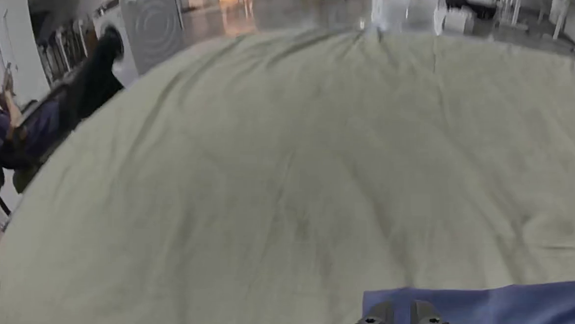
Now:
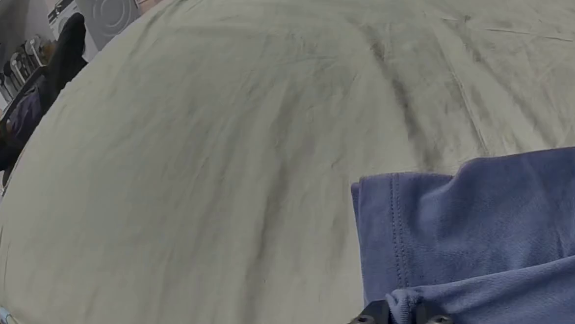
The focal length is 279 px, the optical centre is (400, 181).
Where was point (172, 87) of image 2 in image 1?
[162, 262]
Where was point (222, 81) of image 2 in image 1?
[215, 296]
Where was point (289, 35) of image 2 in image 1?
[300, 226]
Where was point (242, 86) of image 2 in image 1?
[237, 322]
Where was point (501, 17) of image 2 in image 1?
[565, 215]
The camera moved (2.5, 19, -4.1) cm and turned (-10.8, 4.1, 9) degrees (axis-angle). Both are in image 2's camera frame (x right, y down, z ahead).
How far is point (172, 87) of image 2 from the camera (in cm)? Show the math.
Match in image 1: (162, 262)
Lens distortion: too large to triangulate
Estimated depth ≈ 24.4 cm
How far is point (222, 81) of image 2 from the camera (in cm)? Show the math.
Match in image 1: (215, 296)
Lens distortion: too large to triangulate
Estimated depth ≈ 24.1 cm
